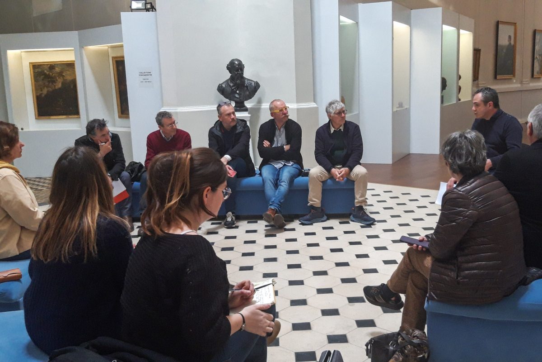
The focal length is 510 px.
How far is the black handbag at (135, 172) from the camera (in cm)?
672.3
